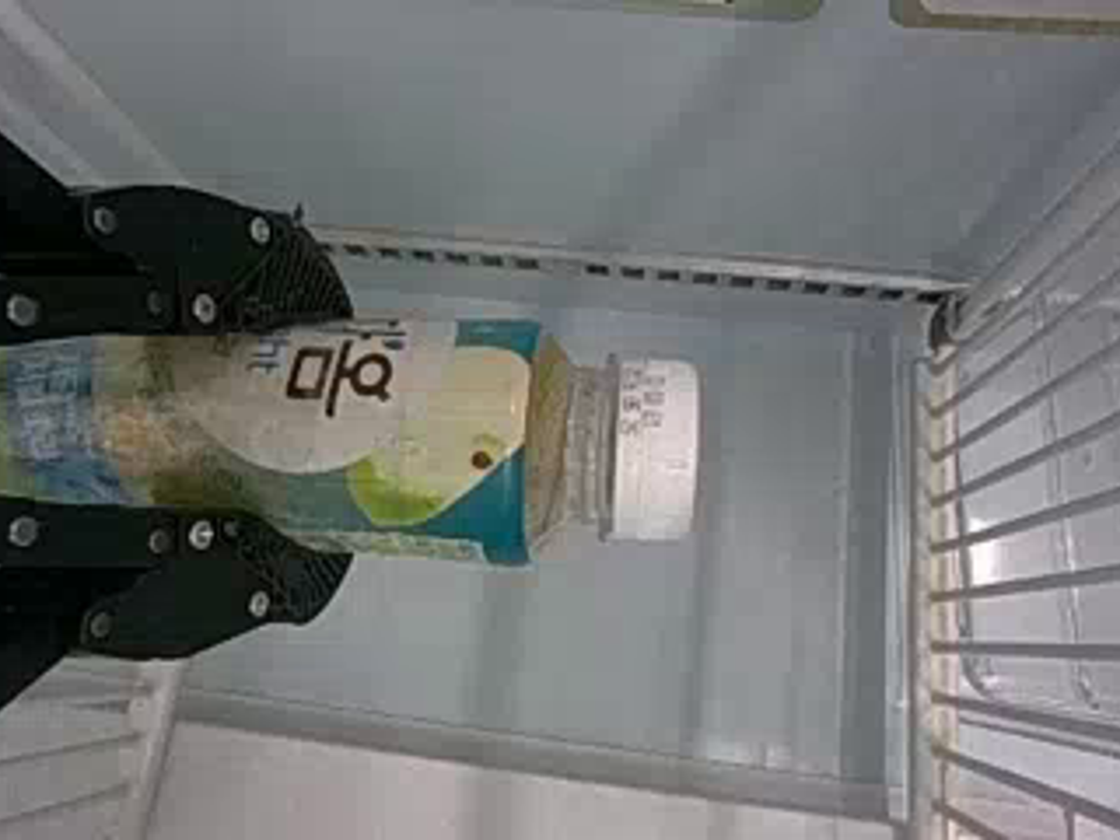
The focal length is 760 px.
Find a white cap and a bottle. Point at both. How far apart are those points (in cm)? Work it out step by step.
White cap: at (656, 453), depth ~ 14.1 cm
Bottle: at (414, 439), depth ~ 14.0 cm
Difference across the image ~ 4.5 cm
Depth difference = 14.1 - 14.0 = 0.1 cm
Total distance = sqrt(difference across the image**2 + depth difference**2) = sqrt(4.5**2 + 0.1**2) = 4.5 cm
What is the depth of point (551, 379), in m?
0.149
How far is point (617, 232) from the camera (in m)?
0.273
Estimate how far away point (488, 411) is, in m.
0.141
